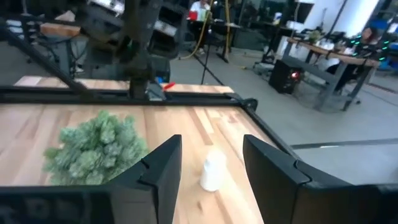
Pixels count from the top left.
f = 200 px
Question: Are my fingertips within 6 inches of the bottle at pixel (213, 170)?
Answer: nope

